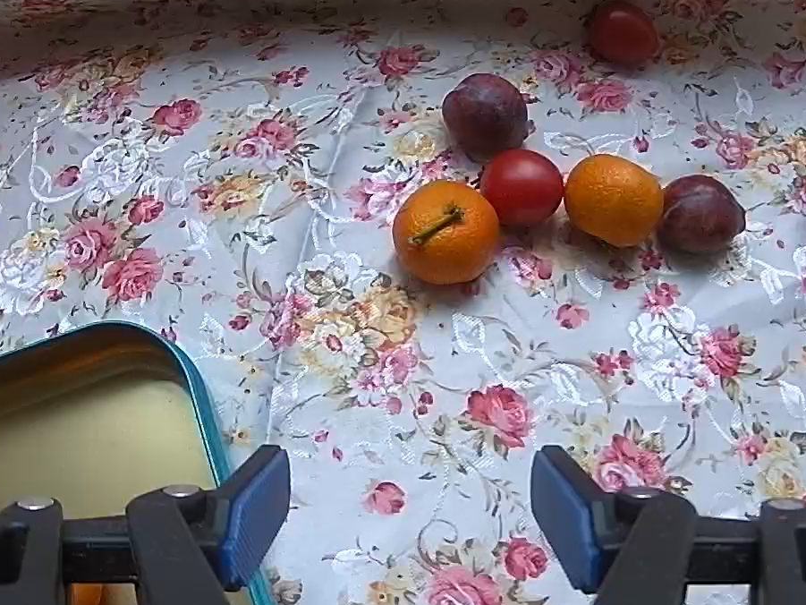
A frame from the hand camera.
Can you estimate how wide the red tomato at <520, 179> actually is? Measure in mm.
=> 33 mm
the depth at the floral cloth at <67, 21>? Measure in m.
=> 0.343 m
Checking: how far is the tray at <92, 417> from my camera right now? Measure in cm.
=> 25.9 cm
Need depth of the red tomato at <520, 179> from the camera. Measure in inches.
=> 11.0 in
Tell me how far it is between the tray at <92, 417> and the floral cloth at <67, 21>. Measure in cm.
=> 24.8 cm
